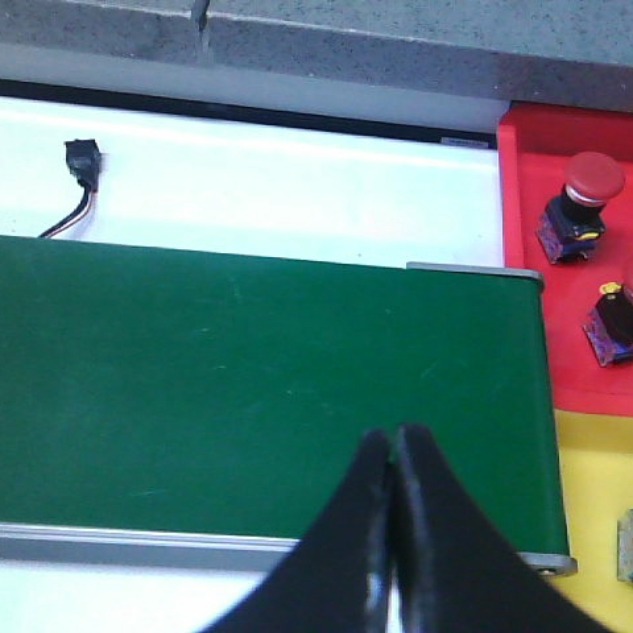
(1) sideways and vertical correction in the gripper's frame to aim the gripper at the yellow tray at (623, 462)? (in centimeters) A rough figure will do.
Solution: Right by 13 centimeters, down by 15 centimeters
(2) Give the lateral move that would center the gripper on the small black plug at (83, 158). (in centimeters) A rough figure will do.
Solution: Left by 22 centimeters
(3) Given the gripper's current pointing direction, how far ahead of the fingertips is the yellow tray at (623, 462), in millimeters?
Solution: Roughly 226 millimeters
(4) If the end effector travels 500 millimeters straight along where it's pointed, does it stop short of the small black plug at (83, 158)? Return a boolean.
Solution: False
